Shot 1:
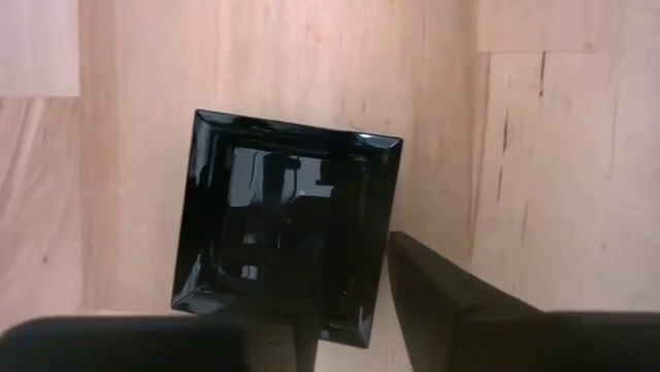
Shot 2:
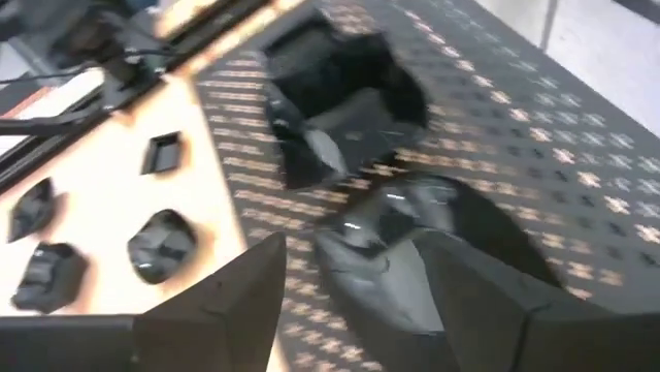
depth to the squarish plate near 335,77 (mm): 215
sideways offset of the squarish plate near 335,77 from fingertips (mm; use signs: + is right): -5
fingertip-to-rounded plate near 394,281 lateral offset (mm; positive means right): 20
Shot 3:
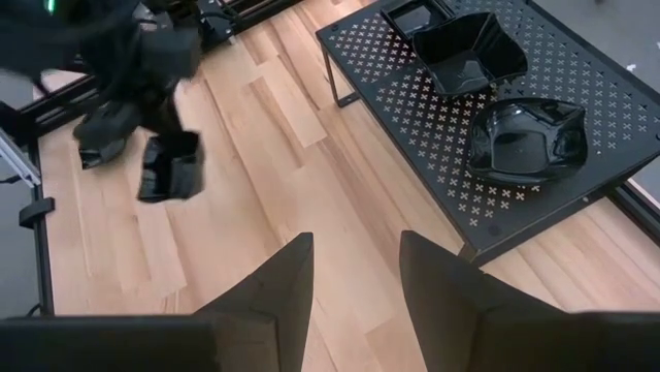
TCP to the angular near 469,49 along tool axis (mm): 294
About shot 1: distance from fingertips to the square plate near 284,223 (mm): 25
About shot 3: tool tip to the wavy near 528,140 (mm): 263
